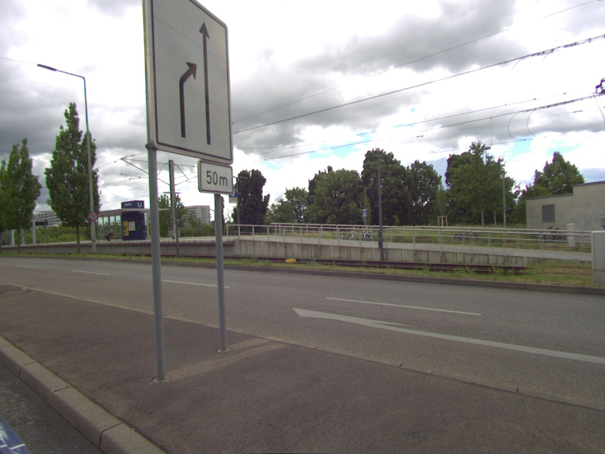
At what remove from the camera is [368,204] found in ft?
128

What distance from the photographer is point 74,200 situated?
80.7 ft

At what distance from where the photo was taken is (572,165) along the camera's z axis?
4272cm

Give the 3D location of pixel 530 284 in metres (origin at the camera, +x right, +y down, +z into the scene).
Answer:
(5.26, 1.29, 8.95)

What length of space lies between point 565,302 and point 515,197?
3033cm

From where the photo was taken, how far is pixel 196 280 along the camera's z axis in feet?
37.7

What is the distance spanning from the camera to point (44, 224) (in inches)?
2044

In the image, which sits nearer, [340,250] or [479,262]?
[479,262]

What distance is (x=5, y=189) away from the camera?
31026 mm

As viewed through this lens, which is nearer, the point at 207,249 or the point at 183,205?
the point at 207,249

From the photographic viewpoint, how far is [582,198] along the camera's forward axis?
2625 cm

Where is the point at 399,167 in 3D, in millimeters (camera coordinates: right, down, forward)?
(11286, -6824, 44710)

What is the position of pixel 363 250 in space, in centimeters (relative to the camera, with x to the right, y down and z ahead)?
(300, 112, 1883)

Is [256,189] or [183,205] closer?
[183,205]

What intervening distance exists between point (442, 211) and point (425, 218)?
12.0m

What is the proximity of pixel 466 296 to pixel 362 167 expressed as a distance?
40998 millimetres

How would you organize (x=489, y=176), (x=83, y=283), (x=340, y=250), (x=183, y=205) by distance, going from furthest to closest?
(x=183, y=205) > (x=489, y=176) > (x=340, y=250) > (x=83, y=283)

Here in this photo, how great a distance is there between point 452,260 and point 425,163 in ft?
114

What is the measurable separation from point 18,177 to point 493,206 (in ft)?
131

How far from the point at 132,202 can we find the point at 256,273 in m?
25.2

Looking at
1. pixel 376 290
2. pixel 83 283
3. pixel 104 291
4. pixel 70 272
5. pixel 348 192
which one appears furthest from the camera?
pixel 348 192

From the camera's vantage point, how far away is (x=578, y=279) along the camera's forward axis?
974 centimetres

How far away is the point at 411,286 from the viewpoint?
9689 mm
